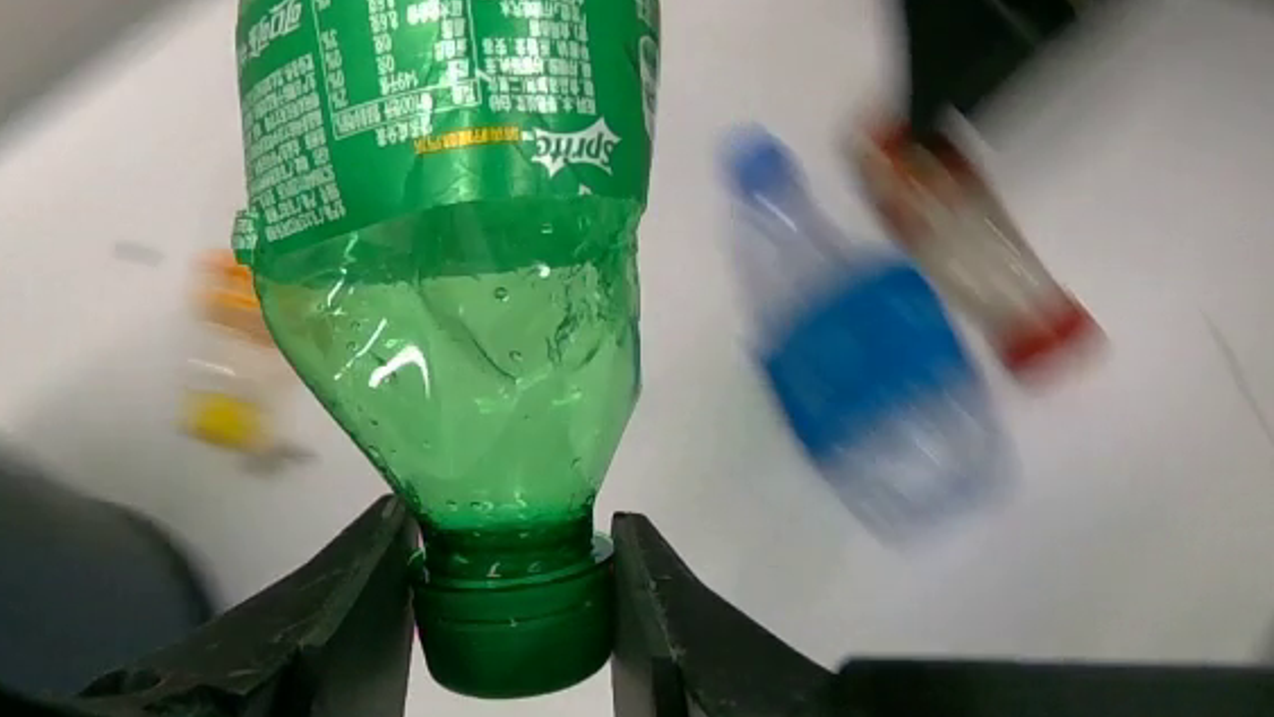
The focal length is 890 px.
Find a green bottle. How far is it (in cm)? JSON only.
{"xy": [451, 35], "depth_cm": 9.5}
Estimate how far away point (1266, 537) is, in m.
0.372
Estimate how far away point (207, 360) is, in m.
0.468
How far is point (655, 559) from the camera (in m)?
0.116
